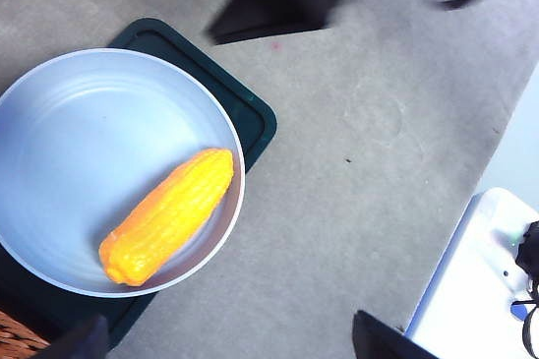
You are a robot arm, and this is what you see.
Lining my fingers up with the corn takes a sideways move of 1.7 inches to the left.
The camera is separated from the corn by 13.2 inches.
